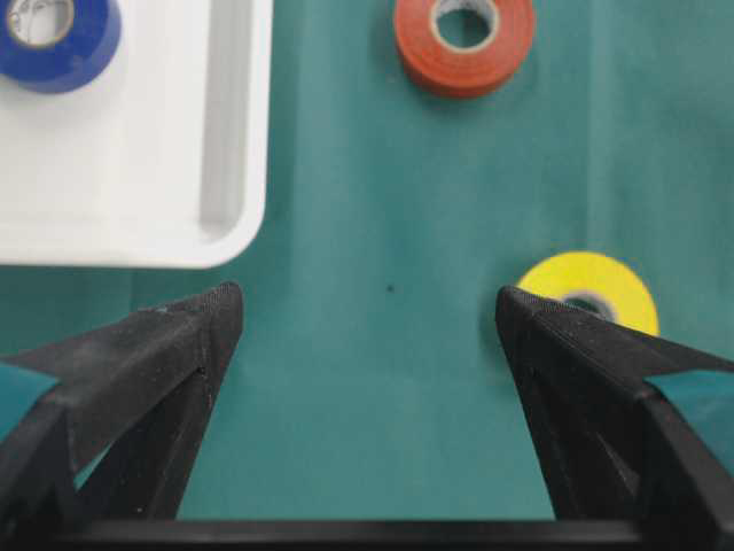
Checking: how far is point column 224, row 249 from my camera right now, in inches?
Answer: 13.9in
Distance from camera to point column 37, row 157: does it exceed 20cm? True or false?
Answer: true
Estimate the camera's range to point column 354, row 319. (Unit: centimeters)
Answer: 38.6cm
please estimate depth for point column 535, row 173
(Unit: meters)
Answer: 0.394m
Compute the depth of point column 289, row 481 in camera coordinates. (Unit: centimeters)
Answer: 37.6cm
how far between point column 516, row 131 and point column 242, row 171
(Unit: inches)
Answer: 5.9in
